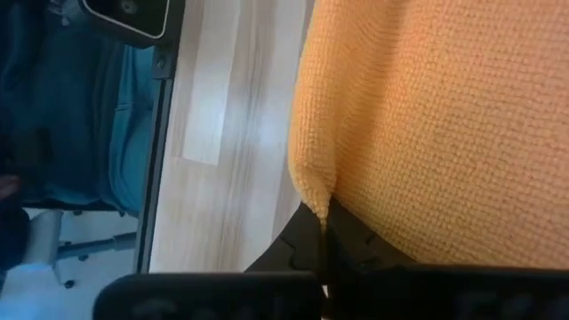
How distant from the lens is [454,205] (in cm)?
8.5

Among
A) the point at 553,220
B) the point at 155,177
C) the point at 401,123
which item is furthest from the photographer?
the point at 155,177

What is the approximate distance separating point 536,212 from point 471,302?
0.192 feet

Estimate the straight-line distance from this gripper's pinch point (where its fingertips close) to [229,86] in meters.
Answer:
0.07

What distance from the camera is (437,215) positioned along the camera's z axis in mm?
87

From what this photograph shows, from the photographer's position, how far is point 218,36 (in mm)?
140

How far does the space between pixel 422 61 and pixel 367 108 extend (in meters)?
0.02

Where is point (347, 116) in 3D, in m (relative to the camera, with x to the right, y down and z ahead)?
(0.022, -0.016, 0.101)

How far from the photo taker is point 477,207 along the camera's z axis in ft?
0.27

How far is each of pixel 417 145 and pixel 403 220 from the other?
0.97 inches

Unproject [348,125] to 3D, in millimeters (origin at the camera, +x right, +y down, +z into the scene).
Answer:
(23, -13, 102)

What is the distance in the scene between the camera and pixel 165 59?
0.17m

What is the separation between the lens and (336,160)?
105 millimetres

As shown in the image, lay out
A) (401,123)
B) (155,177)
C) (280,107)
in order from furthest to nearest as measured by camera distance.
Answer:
(155,177) → (280,107) → (401,123)

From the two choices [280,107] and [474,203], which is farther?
[280,107]

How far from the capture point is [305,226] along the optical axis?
0.266 ft

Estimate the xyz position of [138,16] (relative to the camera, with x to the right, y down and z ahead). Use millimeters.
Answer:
(-80, -80, 156)

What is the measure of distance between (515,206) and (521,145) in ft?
0.06

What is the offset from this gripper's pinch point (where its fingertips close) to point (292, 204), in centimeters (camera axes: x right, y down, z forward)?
(-0.8, -0.2, 0.4)

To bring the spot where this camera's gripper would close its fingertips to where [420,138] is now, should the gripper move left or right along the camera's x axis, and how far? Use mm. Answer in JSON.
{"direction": "right", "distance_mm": 32}

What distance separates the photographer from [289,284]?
0.114ft

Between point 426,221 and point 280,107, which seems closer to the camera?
point 426,221

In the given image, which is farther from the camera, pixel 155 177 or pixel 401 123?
pixel 155 177

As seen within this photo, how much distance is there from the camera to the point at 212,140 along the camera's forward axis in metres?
0.14

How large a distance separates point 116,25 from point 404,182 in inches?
6.38

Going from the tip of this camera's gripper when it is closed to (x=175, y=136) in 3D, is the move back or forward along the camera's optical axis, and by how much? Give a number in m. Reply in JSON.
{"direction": "forward", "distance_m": 0.046}

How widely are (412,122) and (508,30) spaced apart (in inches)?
1.36
